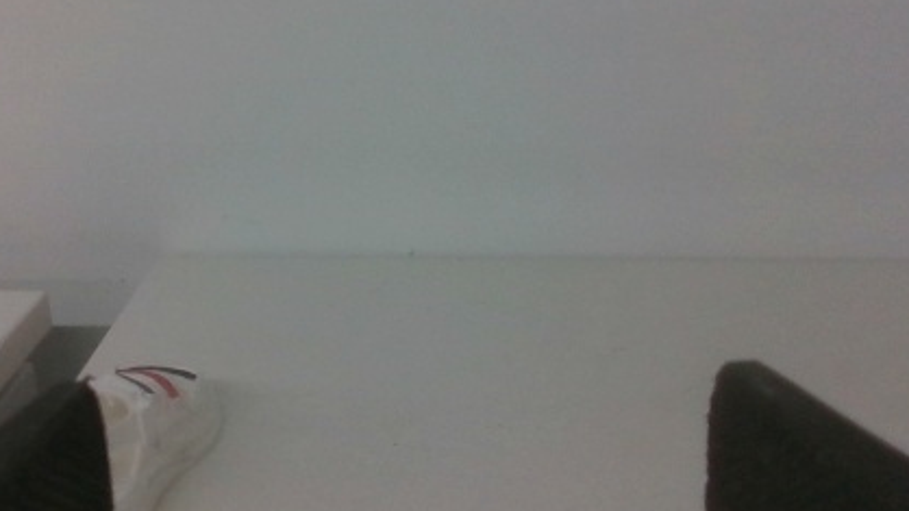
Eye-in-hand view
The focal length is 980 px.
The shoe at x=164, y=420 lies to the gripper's left.
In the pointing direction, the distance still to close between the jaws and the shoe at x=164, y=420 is 273 mm.
